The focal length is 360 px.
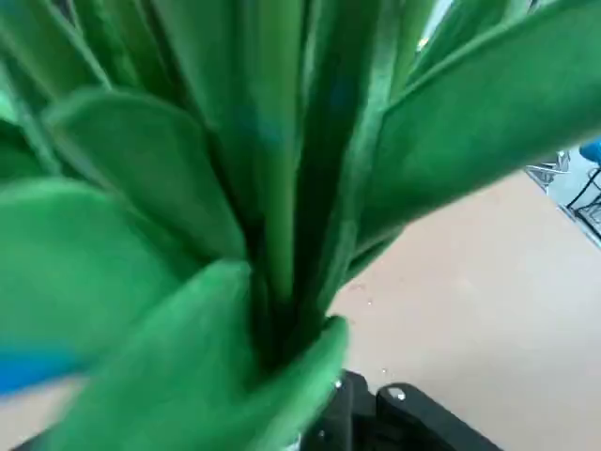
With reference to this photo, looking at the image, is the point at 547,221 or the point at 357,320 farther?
the point at 547,221

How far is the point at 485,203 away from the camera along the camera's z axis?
56.1 cm

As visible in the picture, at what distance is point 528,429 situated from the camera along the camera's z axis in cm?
38.2

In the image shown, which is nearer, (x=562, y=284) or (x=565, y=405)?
(x=565, y=405)

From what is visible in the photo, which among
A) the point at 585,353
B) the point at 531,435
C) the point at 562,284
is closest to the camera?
the point at 531,435

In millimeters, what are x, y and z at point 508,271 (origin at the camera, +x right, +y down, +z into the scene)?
(280, 57, 492)

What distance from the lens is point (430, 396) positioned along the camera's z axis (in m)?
0.407

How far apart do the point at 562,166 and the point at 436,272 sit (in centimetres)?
126.7

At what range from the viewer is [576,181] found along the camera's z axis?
1.395 metres

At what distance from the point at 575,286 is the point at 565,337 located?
7.9 centimetres

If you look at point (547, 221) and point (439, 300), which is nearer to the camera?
point (439, 300)

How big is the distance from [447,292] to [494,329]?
0.226ft

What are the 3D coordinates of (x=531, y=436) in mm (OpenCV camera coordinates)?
(239, 218, 379)

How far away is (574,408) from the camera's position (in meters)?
0.392

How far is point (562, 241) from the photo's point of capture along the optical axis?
0.515 metres

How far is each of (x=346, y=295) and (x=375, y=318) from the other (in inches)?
1.87

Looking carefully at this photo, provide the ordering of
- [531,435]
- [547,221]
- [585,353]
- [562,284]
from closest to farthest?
1. [531,435]
2. [585,353]
3. [562,284]
4. [547,221]

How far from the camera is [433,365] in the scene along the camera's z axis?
0.426 m

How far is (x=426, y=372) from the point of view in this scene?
1.384 ft

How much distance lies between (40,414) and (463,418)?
18.60 inches

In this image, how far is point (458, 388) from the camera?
0.410 m

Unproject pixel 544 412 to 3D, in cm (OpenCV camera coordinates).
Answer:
(26.2, 19.9, 39.1)
